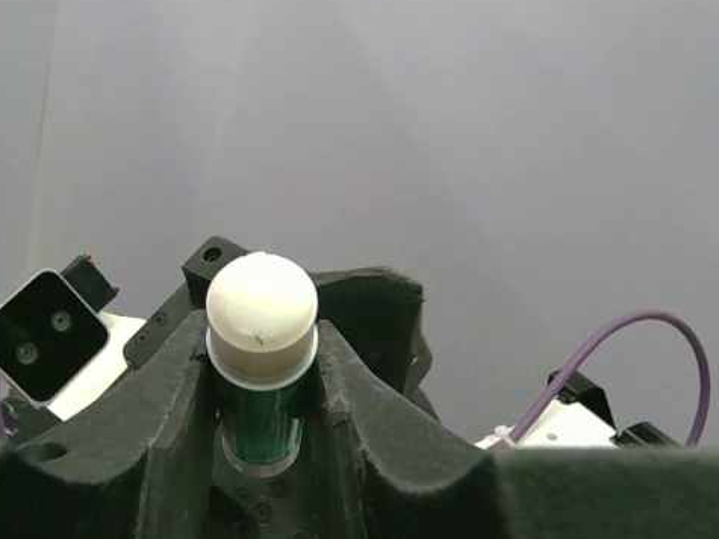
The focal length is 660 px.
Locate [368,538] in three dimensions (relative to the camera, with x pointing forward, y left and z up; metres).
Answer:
(0.065, -0.001, -0.026)

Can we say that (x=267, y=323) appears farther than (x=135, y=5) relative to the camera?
No

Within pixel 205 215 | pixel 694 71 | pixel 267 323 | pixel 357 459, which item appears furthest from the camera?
pixel 205 215

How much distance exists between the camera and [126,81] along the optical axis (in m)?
0.776

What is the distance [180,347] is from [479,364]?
779 millimetres

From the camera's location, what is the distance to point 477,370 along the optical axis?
0.870 metres

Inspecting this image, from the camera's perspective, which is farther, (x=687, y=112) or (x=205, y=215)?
(x=205, y=215)

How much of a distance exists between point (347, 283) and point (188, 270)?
8.2 centimetres

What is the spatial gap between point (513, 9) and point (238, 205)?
0.386m

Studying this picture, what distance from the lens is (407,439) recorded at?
82mm

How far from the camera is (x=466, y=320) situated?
0.846m

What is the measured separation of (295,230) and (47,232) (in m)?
0.356

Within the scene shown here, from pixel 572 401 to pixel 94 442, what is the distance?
41.3 cm

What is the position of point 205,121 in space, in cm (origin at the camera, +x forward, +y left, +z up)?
(78.3, 19.0, 18.1)

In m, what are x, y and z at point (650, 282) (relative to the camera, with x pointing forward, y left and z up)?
(0.806, -0.332, -0.014)

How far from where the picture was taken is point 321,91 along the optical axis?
754 mm

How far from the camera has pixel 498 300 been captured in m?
0.833

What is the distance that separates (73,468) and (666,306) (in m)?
0.844

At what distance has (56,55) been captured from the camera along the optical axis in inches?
30.58

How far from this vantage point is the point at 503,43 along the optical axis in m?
0.718

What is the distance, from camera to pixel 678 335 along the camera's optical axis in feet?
2.736

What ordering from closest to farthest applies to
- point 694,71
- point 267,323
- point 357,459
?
point 357,459
point 267,323
point 694,71

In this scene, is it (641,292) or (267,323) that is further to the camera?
(641,292)
